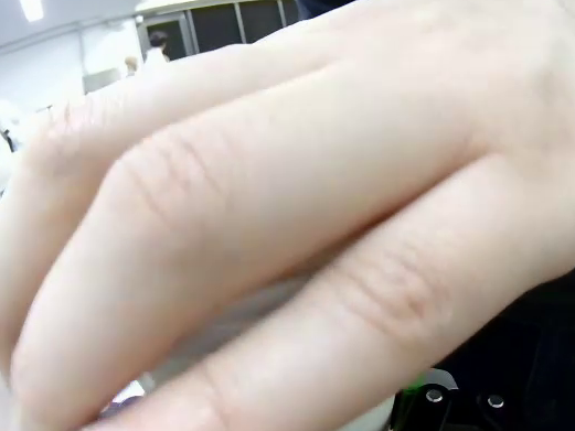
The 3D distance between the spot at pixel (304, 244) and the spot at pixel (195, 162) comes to 0.022 m.
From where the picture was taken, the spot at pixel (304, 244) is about 0.066 m away.
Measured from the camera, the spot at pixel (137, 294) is 0.055 m away.
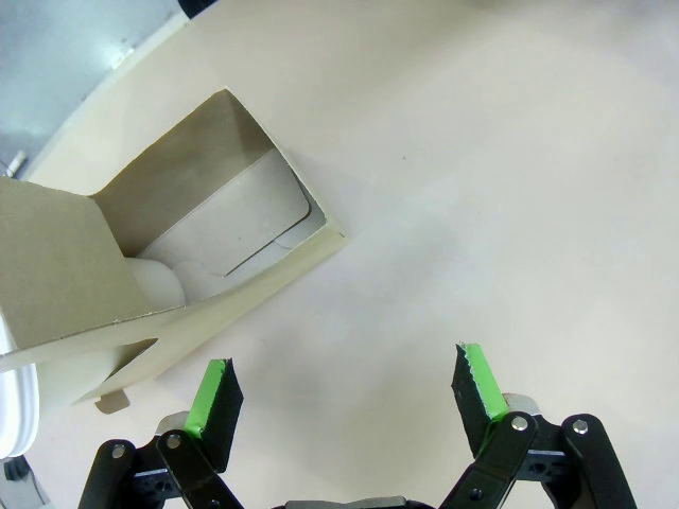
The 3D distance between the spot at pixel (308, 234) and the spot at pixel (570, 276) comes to 0.175 m.
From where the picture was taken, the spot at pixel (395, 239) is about 0.240 m away.
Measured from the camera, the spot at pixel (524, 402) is 0.100 m away.
